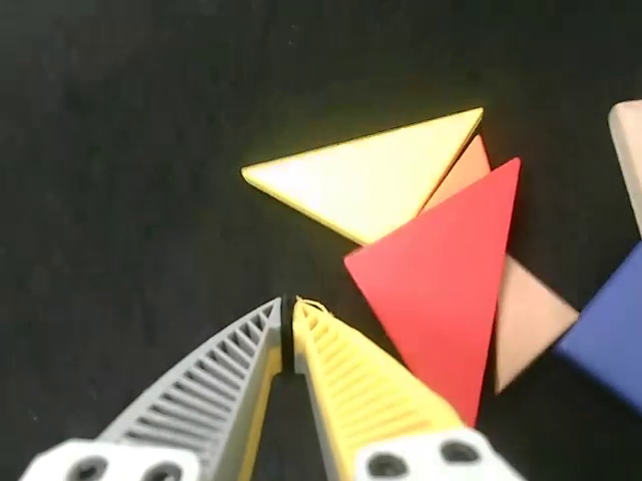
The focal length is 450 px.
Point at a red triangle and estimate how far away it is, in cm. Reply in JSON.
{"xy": [428, 278], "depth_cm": 14.0}
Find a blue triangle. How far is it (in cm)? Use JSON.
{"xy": [603, 343], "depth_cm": 13.4}
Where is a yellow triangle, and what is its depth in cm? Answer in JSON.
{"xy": [364, 185], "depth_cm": 16.9}
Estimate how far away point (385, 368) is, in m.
0.098
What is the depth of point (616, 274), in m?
0.141
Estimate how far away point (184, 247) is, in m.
0.177
